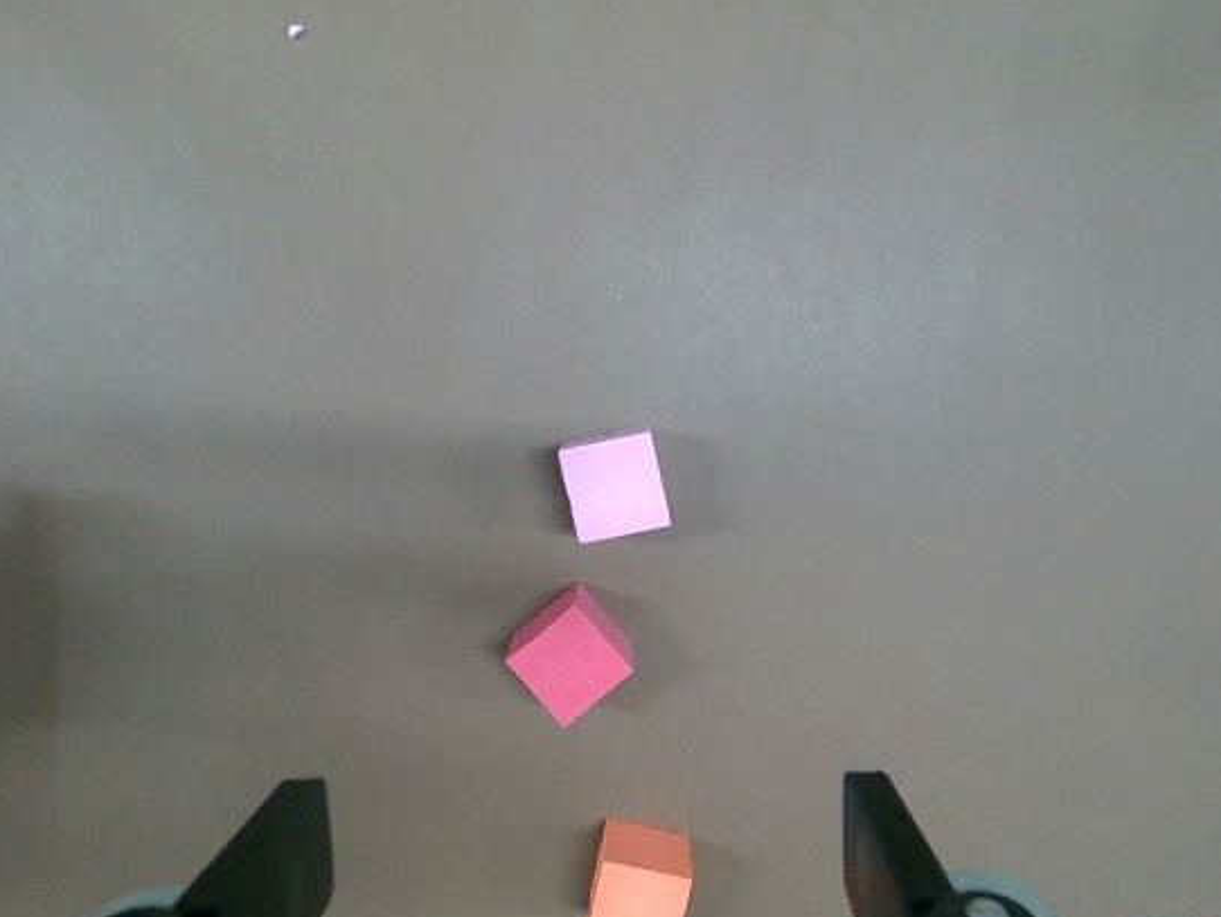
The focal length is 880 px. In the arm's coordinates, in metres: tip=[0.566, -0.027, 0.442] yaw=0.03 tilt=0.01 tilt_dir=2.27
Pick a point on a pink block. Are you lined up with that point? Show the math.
Pink block: at (609, 474)
Spot straight below the gripper: (626, 494)
Offset right in the picture ≈ -0.011 m
Offset up in the picture ≈ 0.013 m
Picture right, in the arm's axes = (cos(yaw), sin(yaw)) = (cos(0.03), sin(0.03)) = (1.000, 0.030)
Picture up, in the arm's axes = (-sin(yaw), cos(yaw)) = (-0.030, 1.000)
Move = offset right * picture right + offset up * picture up = -0.011 * (1.000, 0.030) + 0.013 * (-0.030, 1.000) = (-0.011, 0.013) m
New position = tip + move = (0.566, -0.027) + (-0.011, 0.013) = (0.555, -0.014) m
Length of the move = sqrt((-0.011)^2 + 0.013^2) = 0.017 m
Lined up (within 0.02 m)? 0.017 < 0.02, so yes
